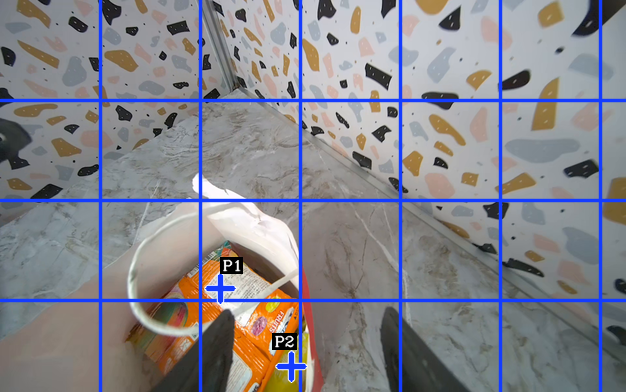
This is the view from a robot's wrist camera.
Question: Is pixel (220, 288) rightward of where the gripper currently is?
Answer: No

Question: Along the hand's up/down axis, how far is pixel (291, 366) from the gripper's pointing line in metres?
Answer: Down by 0.144 meters

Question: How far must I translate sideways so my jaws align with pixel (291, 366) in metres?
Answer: Left by 0.015 meters

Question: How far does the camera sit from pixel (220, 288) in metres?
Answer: Approximately 0.236 meters

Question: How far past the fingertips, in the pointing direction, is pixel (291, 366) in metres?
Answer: Approximately 0.056 meters

